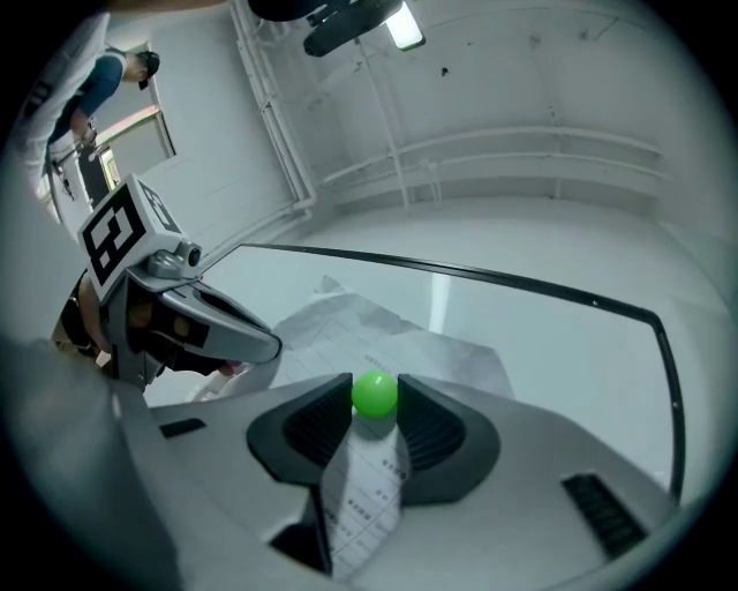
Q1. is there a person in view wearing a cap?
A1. Yes, at the upper left.

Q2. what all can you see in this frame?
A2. Gripper jaws with a small round object, crumpled printed paper on a white surface with a black edge, a second gripper with a marker cube, a person, and pipes along the walls.

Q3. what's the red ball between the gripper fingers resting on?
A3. The ball is green, not red, and it's held at the tips of the fingers.

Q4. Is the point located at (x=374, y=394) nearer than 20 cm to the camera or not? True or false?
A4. true

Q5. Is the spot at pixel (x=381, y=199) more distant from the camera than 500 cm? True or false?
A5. false

